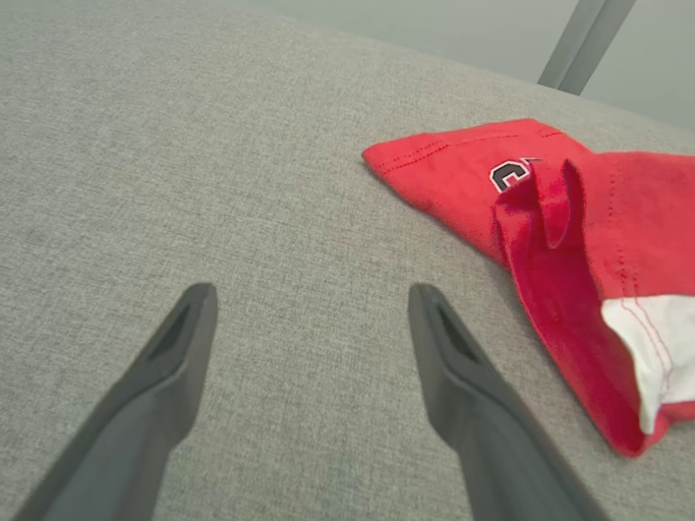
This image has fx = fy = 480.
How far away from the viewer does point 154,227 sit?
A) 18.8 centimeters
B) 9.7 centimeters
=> A) 18.8 centimeters
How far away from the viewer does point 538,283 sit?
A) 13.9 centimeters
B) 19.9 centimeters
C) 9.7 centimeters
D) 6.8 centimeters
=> B) 19.9 centimeters
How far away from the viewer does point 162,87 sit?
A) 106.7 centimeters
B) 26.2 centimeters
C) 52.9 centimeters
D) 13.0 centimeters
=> B) 26.2 centimeters
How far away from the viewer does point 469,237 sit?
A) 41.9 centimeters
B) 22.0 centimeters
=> B) 22.0 centimeters
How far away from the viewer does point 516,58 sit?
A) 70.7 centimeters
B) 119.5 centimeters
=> A) 70.7 centimeters
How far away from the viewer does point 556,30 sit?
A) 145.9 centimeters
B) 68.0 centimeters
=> B) 68.0 centimeters
